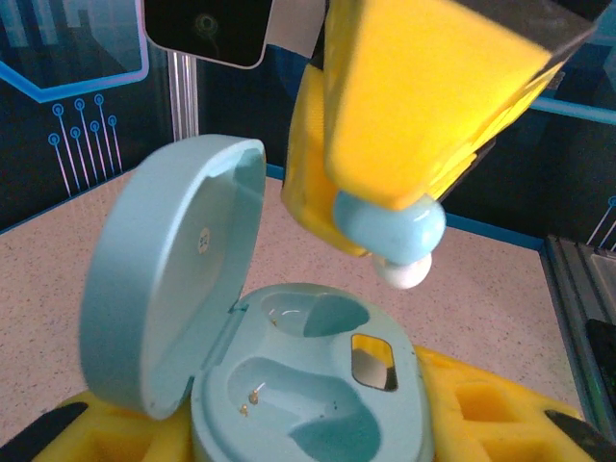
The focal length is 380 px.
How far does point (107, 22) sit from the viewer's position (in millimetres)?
570

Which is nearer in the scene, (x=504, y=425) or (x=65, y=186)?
(x=504, y=425)

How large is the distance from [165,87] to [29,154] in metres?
0.29

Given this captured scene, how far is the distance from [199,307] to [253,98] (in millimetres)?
707

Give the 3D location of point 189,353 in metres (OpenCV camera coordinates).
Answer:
(-0.021, 0.022, 0.065)

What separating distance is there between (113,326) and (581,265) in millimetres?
692

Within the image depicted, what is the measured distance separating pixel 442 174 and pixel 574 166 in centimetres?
64.7

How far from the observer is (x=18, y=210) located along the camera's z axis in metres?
0.53

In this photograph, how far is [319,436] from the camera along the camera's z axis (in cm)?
5.9

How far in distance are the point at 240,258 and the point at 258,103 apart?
2.256 feet

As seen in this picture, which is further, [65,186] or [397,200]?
[65,186]

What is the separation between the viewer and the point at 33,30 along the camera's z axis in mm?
478

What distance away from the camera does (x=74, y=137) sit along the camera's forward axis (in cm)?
57.5

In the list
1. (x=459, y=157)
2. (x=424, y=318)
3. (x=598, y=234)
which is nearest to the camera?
(x=459, y=157)

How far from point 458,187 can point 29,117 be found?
26.25 inches

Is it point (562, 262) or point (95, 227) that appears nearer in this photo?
point (95, 227)

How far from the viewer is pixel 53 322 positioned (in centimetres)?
37.9

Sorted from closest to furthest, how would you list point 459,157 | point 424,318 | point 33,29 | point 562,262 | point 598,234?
1. point 459,157
2. point 424,318
3. point 33,29
4. point 562,262
5. point 598,234

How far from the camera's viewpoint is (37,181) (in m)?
0.54

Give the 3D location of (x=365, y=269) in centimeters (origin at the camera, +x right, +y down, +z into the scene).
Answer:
(7.7, 5.3, 50.7)

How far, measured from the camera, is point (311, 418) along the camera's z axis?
60 mm

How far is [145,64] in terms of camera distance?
0.66m

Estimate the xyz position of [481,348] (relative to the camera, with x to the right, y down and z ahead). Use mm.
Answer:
(192, 131, 412)
